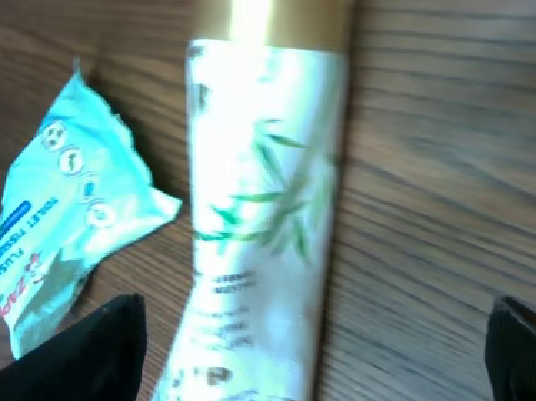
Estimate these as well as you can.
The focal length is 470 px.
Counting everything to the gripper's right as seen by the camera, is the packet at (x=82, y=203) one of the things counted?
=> no
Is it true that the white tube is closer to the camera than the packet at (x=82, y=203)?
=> yes
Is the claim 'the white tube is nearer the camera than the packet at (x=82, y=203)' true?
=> yes
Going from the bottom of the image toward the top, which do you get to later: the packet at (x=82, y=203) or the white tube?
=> the white tube
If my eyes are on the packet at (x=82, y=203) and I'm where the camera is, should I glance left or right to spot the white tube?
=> right
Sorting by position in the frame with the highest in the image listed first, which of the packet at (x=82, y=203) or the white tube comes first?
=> the white tube
